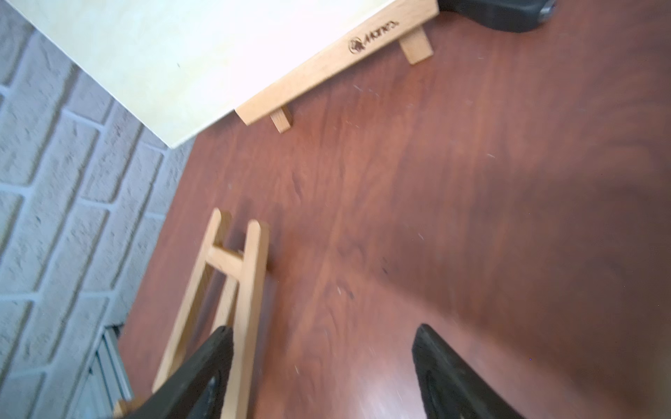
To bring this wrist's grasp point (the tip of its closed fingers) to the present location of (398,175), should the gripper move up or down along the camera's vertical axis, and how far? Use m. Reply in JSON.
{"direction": "up", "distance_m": 0.074}

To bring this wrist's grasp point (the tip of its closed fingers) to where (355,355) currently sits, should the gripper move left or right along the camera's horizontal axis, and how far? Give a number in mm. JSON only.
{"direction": "right", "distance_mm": 23}

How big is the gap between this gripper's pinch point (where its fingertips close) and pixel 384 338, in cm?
9.2

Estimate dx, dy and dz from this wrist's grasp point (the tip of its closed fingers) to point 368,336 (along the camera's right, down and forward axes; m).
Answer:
(0.032, 0.039, 0.079)

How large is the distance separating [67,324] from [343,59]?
60.2 centimetres

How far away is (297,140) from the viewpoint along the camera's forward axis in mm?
264

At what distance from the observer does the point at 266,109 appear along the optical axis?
0.234 m

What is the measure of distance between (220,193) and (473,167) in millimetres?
298

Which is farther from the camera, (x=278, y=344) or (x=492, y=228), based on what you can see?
(x=278, y=344)

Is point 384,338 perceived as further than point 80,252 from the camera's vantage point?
No

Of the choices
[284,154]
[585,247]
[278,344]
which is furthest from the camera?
[284,154]

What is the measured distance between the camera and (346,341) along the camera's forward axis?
0.597ft

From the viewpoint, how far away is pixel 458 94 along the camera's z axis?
17.7 cm

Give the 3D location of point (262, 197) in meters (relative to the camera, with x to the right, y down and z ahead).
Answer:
(-0.072, -0.009, 0.275)

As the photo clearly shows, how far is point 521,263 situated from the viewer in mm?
136

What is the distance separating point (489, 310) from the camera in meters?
0.139

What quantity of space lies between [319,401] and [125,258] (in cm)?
46.8

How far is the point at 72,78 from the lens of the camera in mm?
354

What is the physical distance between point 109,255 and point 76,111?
23.3 centimetres

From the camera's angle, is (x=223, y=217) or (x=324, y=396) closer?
(x=324, y=396)

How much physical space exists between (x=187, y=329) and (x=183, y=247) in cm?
12.6

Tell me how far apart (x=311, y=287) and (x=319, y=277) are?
11mm

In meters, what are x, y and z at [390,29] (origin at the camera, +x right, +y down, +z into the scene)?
(0.048, -0.120, 0.172)

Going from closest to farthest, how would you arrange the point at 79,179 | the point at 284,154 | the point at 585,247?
the point at 585,247 → the point at 284,154 → the point at 79,179

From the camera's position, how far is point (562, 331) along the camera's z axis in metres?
0.121

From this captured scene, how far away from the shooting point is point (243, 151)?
0.321m

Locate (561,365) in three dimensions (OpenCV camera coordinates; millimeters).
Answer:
(120, 75, 119)
